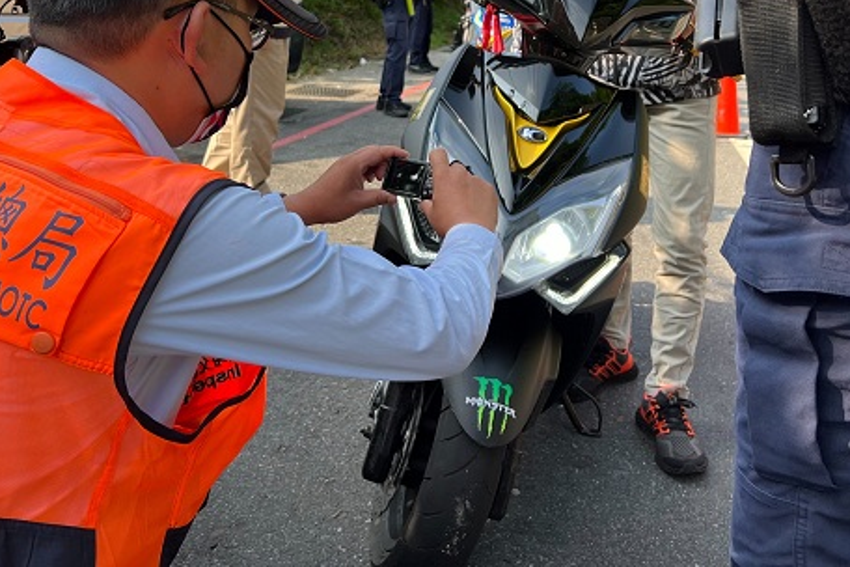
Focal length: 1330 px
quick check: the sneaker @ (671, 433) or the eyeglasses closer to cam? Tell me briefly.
The eyeglasses, I think.
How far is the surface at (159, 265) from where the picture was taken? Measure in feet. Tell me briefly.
4.2 ft, roughly.
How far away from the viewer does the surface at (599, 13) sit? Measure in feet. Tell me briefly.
I'd estimate 6.4 ft.
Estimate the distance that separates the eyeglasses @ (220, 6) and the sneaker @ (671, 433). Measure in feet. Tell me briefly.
About 4.3 ft.
